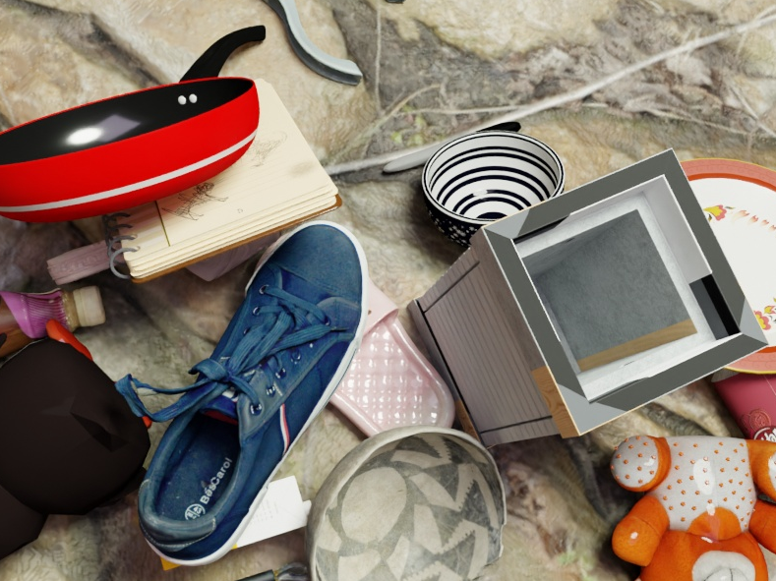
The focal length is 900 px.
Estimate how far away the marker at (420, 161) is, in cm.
82.3
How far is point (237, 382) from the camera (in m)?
0.608
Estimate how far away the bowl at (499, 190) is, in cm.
78.9
